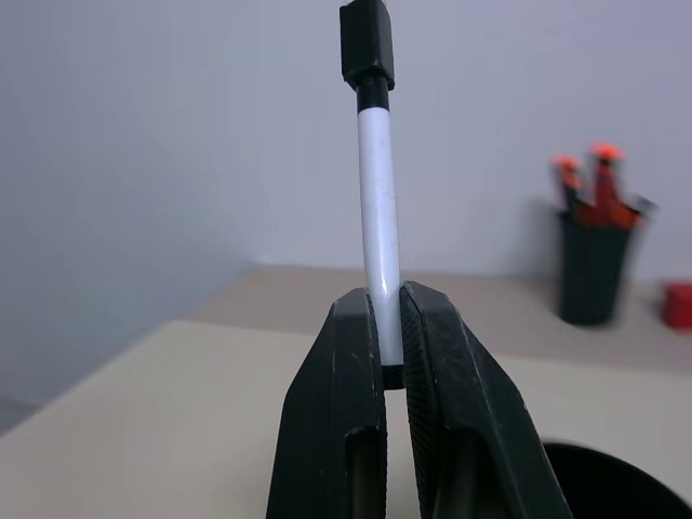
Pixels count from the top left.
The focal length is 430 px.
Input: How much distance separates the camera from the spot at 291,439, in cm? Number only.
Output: 5.9
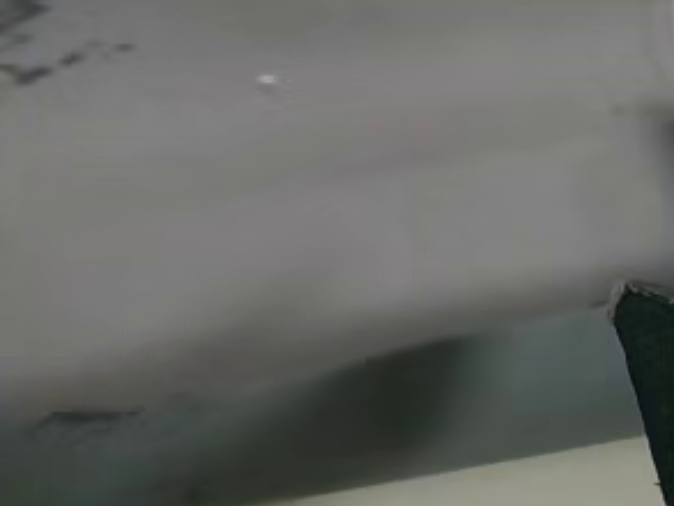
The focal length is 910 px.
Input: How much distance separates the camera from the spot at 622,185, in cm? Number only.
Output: 17.6
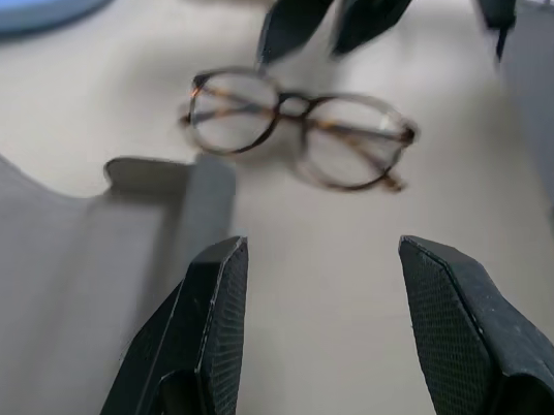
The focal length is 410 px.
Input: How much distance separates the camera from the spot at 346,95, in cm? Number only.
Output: 23.7
